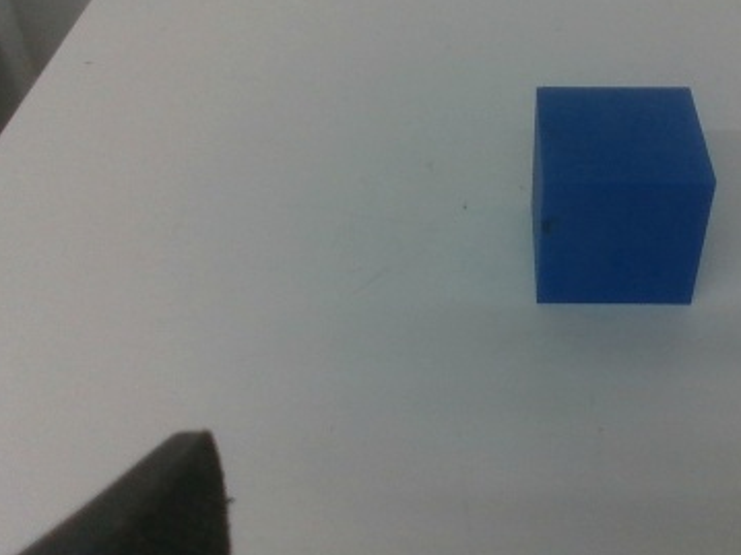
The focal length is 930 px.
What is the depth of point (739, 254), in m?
0.306
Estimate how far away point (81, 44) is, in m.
0.411
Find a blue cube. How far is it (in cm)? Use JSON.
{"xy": [624, 174], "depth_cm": 25.7}
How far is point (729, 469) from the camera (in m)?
0.245
